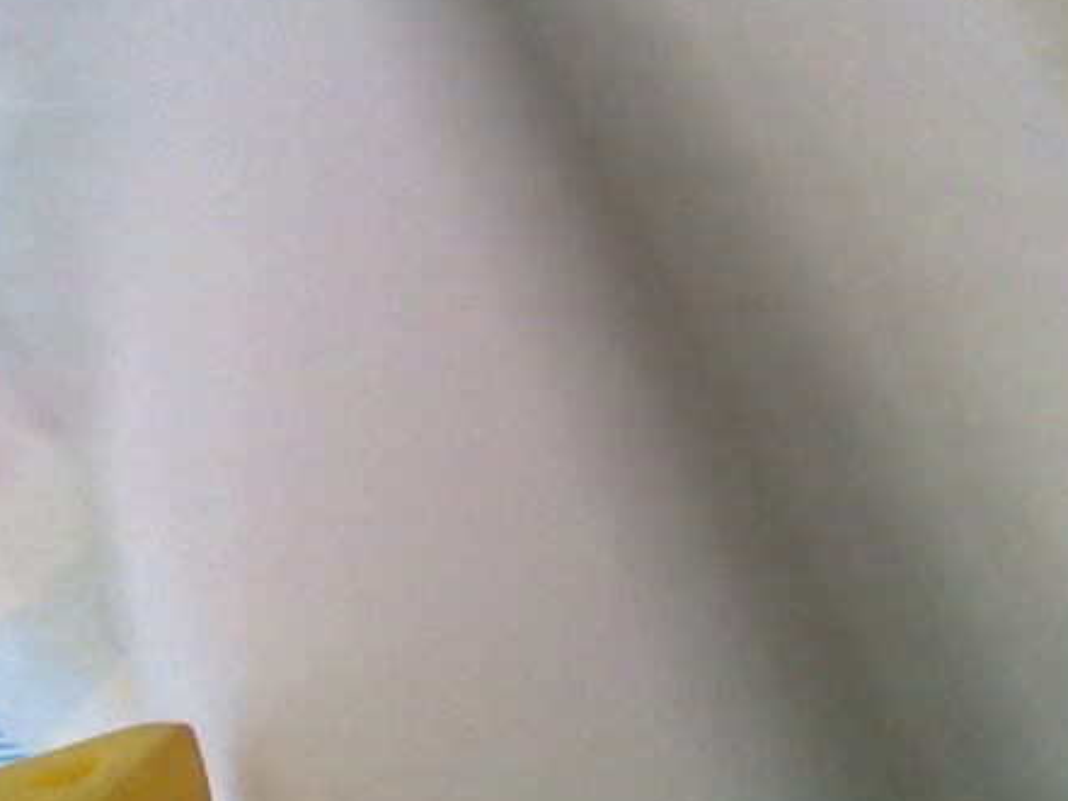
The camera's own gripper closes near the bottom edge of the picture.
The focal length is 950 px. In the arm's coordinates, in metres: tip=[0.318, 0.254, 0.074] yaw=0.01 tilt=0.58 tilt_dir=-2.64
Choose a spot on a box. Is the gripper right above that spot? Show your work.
Box: pixel (630, 436)
Where the gripper would land: (775, 412)
Error right in the picture ≈ -0.020 m
Error up in the picture ≈ -0.011 m
Picture right, in the arm's axes = (cos(yaw), sin(yaw)) = (cos(0.01), sin(0.01)) = (1.000, 0.010)
Picture up, in the arm's axes = (-sin(yaw), cos(yaw)) = (-0.010, 1.000)
Move = error right * picture right + error up * picture up = -0.020 * (1.000, 0.010) + (-0.011) * (-0.010, 1.000) = (-0.020, -0.011) m
Target = tip + move = (0.318, 0.254) + (-0.020, -0.011) = (0.298, 0.243) m
Length of the move = sqrt((-0.020)^2 + (-0.011)^2) = 0.023 m
Lined up (within 0.02 m)? 0.023 >= 0.02, so no
